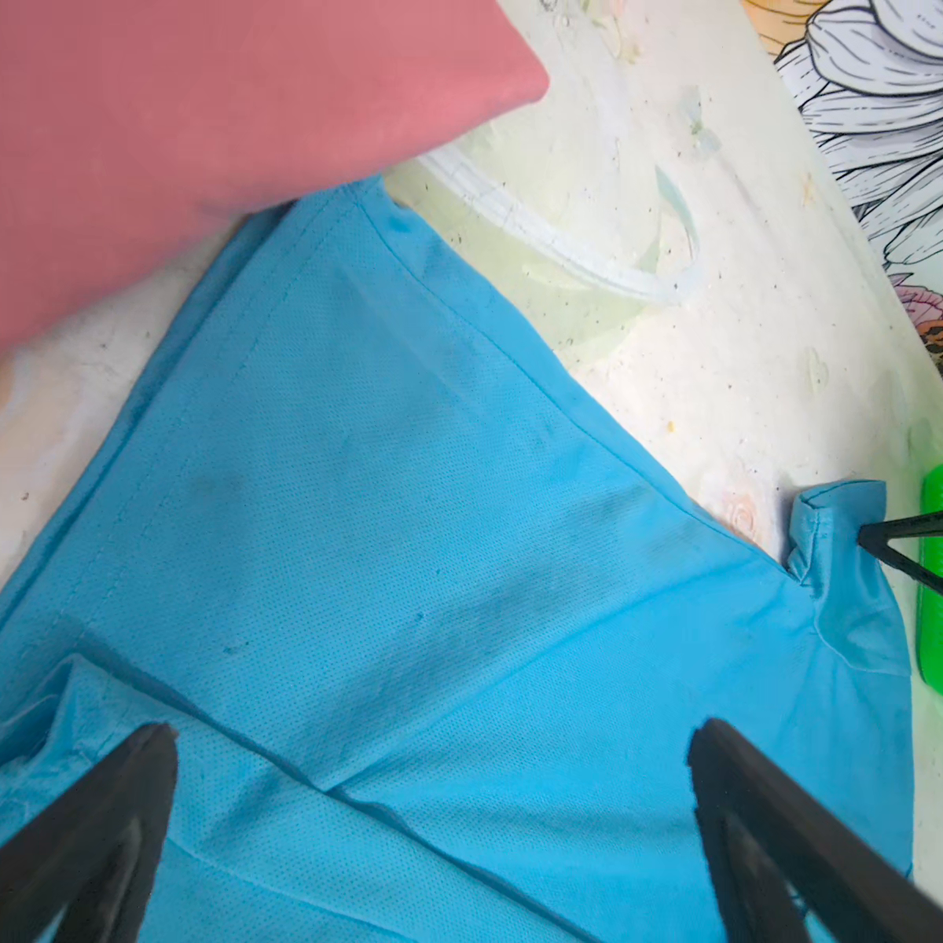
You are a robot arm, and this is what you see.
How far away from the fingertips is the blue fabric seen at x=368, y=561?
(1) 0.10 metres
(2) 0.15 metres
1
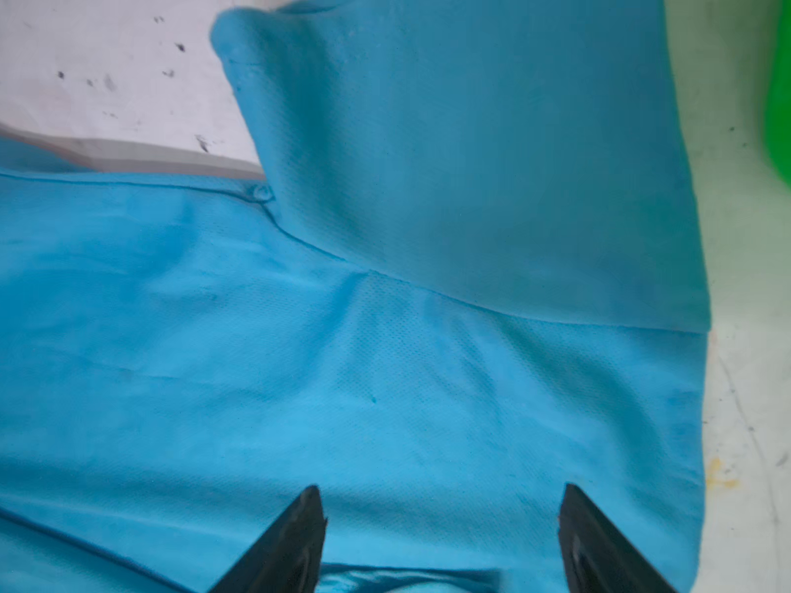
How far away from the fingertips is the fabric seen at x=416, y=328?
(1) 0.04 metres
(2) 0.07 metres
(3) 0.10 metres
2
